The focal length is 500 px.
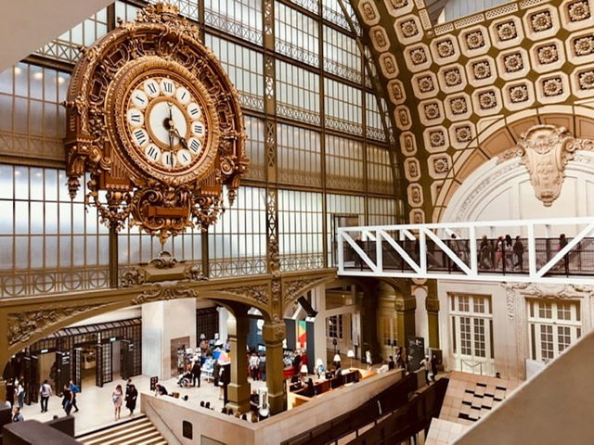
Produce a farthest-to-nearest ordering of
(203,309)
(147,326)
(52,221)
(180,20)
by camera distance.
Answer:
(203,309)
(147,326)
(180,20)
(52,221)

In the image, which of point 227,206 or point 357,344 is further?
point 357,344

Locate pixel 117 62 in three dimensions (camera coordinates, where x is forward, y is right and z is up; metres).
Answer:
(11.77, -4.19, 3.74)

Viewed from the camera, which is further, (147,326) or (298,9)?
(147,326)

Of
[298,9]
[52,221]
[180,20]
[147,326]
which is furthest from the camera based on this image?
[147,326]

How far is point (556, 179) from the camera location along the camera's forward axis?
19000mm

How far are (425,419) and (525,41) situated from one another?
1359 cm

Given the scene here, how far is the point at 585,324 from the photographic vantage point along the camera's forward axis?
60.6 ft

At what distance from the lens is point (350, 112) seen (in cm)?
2000

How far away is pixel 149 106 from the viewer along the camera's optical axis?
40.7 feet

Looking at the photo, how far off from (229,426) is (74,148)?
8.38m

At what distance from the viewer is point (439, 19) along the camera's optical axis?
19.5 m

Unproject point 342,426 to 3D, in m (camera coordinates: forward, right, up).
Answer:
(14.82, 1.35, -6.02)

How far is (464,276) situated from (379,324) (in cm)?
981

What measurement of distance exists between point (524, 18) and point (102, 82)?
14073 mm

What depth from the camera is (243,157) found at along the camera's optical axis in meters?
14.5

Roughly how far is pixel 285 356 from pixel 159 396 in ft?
26.7

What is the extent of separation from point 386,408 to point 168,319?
9716 millimetres

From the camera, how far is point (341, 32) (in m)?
19.7

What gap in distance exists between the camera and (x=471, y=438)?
85cm

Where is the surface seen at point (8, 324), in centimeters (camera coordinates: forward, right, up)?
(990, -566, -201)

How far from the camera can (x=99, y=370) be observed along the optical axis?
66.2 feet

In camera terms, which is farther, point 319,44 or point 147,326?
point 147,326
